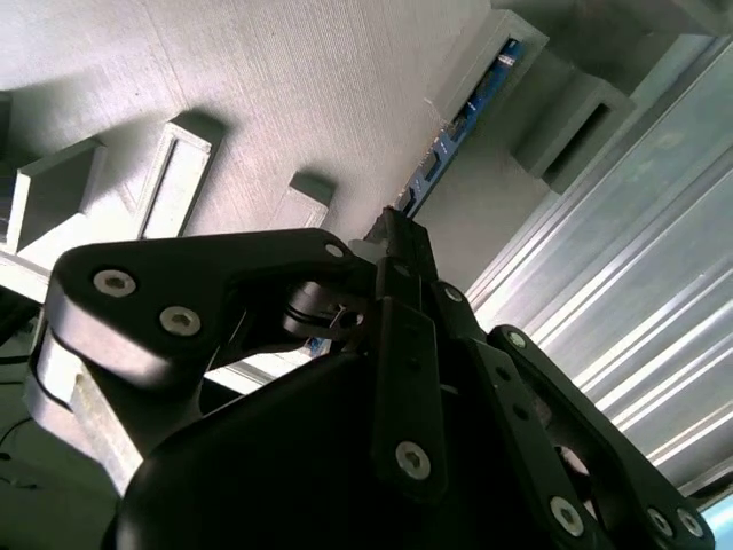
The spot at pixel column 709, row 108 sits 166 millimetres from the camera.
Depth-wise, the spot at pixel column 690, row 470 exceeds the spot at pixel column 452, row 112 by 126 millimetres.
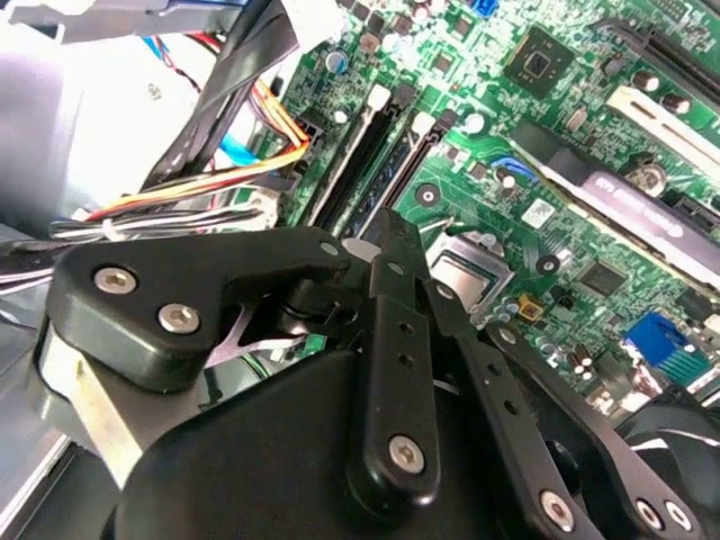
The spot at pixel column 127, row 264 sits 79 millimetres from the camera.
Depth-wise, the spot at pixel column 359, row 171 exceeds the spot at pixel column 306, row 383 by 125 millimetres.
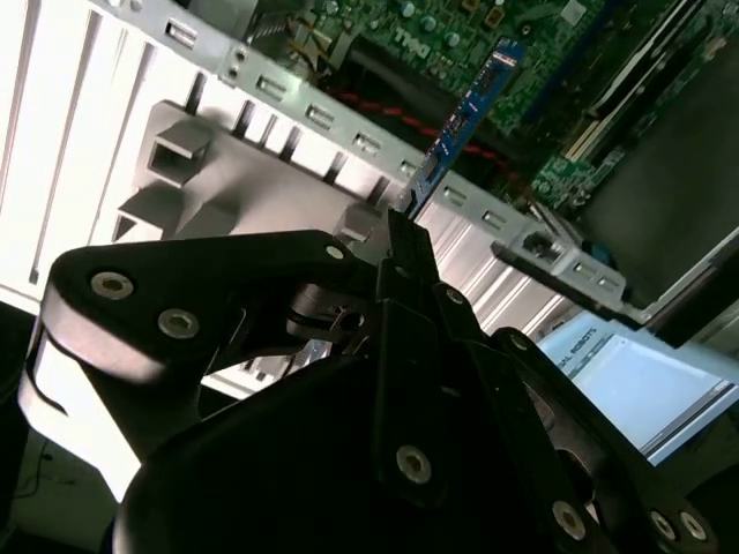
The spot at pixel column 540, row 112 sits 311 millimetres from the camera.
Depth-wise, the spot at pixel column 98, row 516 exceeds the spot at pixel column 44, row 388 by 1731 millimetres.
